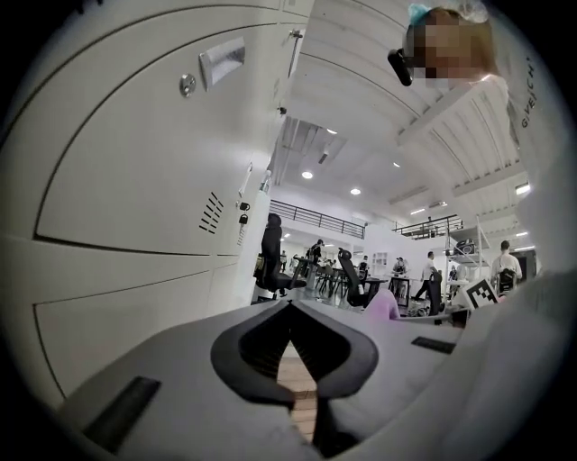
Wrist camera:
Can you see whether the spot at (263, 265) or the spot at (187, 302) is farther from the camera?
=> the spot at (263, 265)
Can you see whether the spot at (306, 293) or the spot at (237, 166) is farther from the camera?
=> the spot at (306, 293)
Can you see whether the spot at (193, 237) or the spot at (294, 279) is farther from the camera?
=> the spot at (294, 279)
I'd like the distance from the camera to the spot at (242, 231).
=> 53.3 cm
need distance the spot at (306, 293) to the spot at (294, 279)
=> 188.8 cm
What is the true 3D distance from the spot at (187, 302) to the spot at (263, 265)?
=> 140.0 cm
